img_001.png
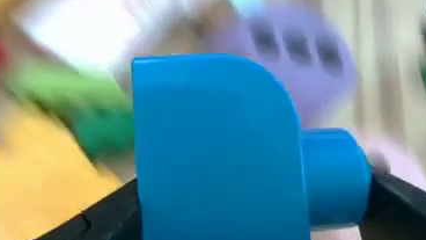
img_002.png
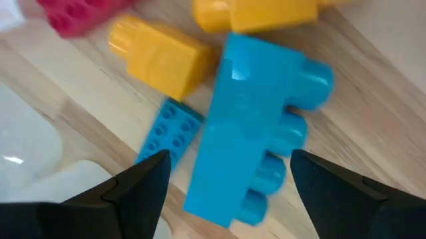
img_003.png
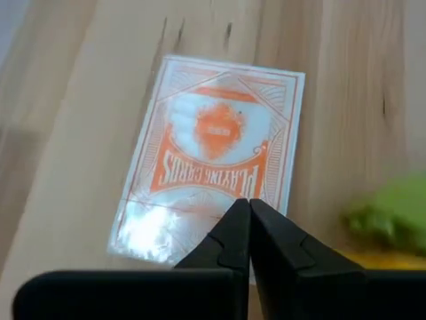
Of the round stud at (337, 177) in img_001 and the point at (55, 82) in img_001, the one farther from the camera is the point at (55, 82) in img_001.
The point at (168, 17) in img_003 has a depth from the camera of 16.0cm.
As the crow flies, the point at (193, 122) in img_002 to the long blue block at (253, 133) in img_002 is 4.9cm.
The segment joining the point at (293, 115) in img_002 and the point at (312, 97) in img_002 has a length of 1.5cm.
